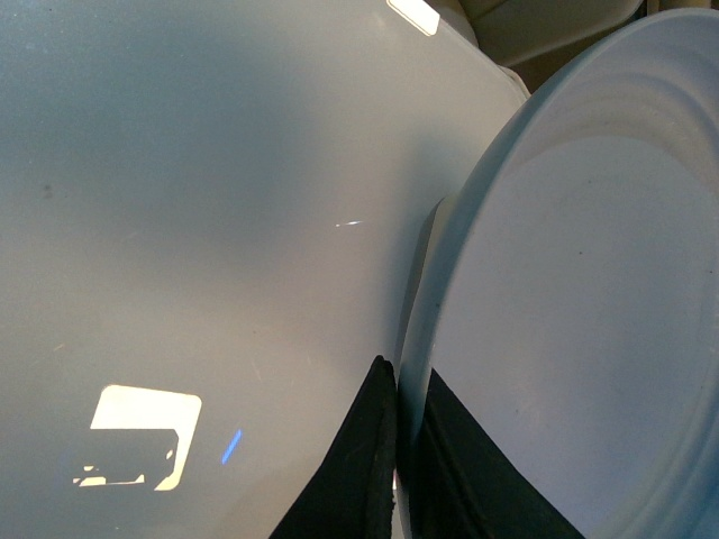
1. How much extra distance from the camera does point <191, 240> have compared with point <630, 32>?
Point <191, 240> sits 25.2 cm further back.
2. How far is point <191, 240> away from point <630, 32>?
It's about 32.0 cm.
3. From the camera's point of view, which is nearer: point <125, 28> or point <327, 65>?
Point <125, 28>, it seems.
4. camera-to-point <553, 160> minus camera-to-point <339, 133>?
That's about -31.7 cm.
